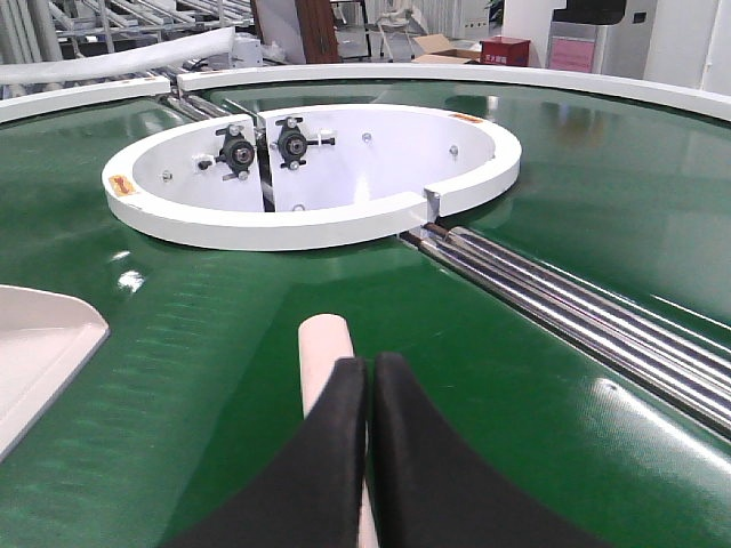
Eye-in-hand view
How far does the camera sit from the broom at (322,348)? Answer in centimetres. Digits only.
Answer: 41.0
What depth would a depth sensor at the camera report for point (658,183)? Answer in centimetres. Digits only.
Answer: 85.0
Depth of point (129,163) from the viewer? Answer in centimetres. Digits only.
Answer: 85.1
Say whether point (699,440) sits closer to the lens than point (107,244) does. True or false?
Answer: True.
